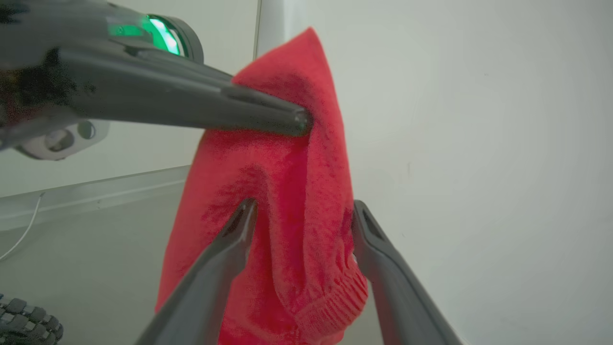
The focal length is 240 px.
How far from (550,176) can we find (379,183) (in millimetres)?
293

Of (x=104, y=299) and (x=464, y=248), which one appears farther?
(x=464, y=248)

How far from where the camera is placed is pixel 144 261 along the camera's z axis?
0.48 m

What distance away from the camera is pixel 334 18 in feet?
1.64

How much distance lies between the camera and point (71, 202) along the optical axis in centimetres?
54.7

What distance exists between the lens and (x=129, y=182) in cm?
63.3

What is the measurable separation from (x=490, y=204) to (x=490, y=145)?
16.4 cm

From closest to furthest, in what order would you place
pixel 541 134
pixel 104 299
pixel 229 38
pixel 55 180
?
1. pixel 541 134
2. pixel 104 299
3. pixel 55 180
4. pixel 229 38

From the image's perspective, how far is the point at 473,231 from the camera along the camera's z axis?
1.637 feet

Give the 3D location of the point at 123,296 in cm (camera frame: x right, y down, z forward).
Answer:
(-33.0, 19.3, 41.1)

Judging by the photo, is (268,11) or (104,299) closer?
(104,299)

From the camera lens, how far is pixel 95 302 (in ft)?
1.27

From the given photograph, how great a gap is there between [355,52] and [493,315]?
648 mm

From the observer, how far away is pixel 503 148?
0.35 meters

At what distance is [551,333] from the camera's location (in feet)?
1.33

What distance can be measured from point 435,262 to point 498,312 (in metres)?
0.16

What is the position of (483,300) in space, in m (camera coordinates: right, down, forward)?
(0.407, 0.248, 0.507)

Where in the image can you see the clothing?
(287, 168)
